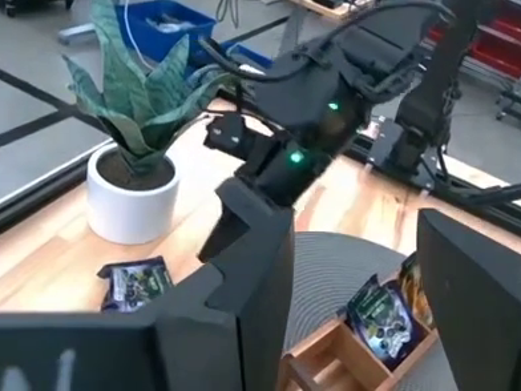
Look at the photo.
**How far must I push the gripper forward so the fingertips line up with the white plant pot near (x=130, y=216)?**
30.0 cm.

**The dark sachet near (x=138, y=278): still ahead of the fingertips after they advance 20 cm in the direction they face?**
Yes.

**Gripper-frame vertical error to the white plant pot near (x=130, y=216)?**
Down: 15.6 cm.

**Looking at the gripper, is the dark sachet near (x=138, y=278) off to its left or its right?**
Left.

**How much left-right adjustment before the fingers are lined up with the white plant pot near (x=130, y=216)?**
Left: 20.6 cm.

